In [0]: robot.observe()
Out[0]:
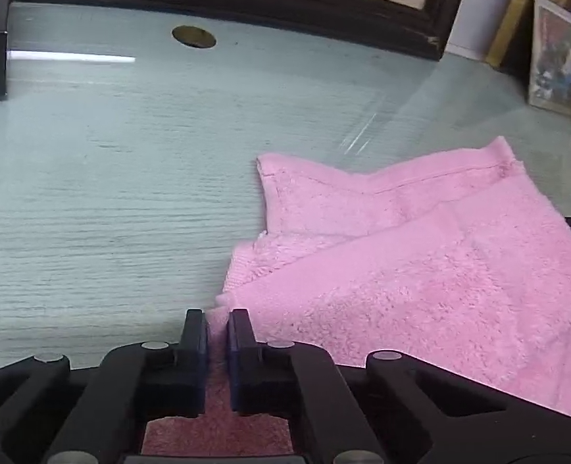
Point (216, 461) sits 6.3cm from the camera.
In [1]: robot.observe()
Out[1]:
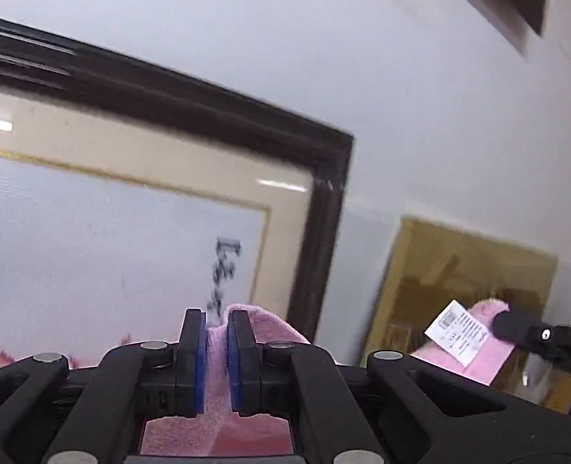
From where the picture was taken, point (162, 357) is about 10.2cm away.
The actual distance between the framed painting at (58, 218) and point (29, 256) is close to 3.7cm.
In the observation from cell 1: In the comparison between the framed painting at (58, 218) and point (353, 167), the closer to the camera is the framed painting at (58, 218).
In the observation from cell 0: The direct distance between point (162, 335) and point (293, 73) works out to 24.8cm.
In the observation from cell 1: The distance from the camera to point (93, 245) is 36.3cm.
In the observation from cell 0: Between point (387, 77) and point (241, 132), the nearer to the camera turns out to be point (241, 132).
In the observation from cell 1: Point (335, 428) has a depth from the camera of 7.2cm.
